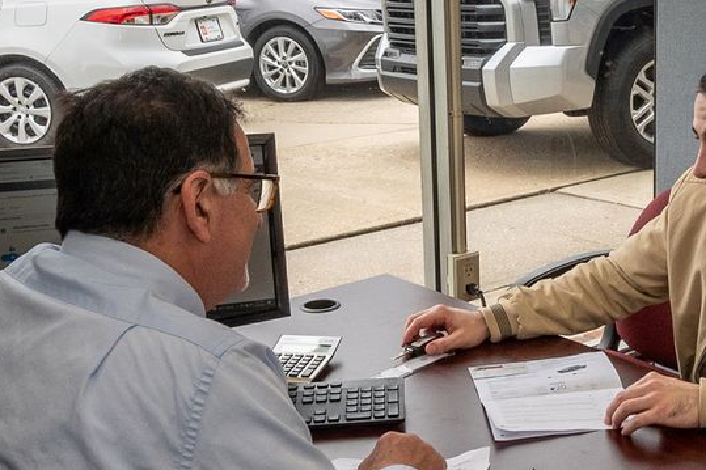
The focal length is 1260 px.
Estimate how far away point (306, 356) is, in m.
2.227
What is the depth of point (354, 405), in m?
1.946
